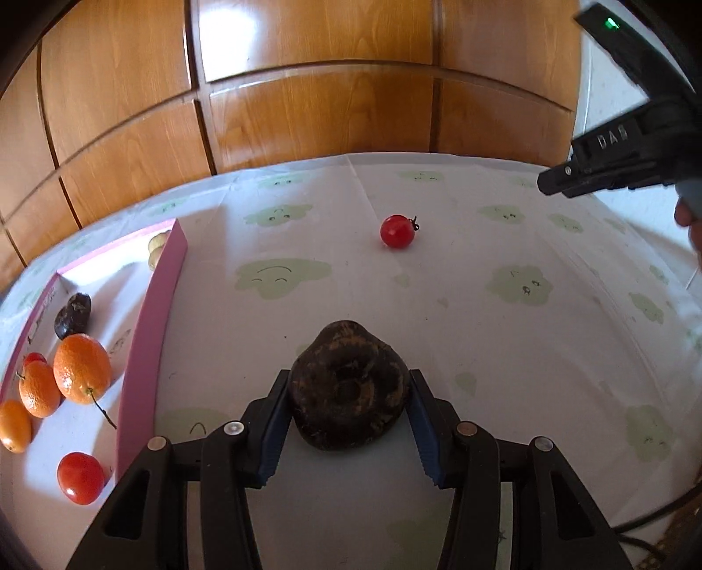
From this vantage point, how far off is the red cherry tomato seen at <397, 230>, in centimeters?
18.8 cm
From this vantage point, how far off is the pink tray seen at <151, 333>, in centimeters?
12.5 cm
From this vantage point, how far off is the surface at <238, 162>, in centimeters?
37.8 cm
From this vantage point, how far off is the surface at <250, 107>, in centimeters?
31.4 cm
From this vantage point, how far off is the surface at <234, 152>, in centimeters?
36.4 cm
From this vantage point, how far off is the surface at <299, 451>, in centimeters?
10.0 cm
